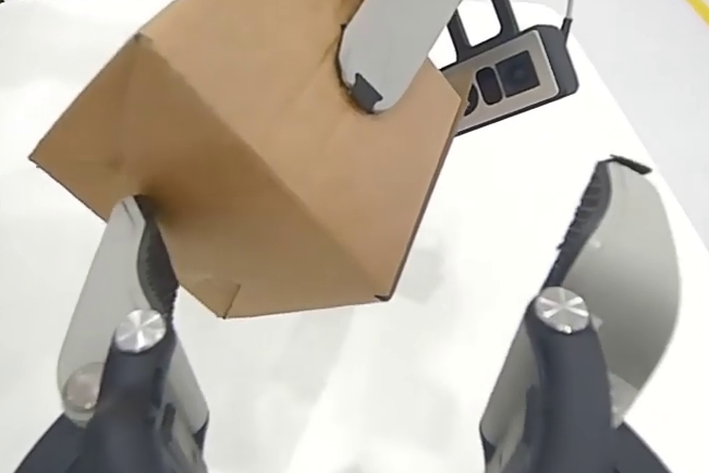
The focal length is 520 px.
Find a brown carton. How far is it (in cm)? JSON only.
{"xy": [289, 197], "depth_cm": 11.5}
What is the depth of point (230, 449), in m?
0.30
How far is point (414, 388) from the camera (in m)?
0.33
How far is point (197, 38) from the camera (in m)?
0.10
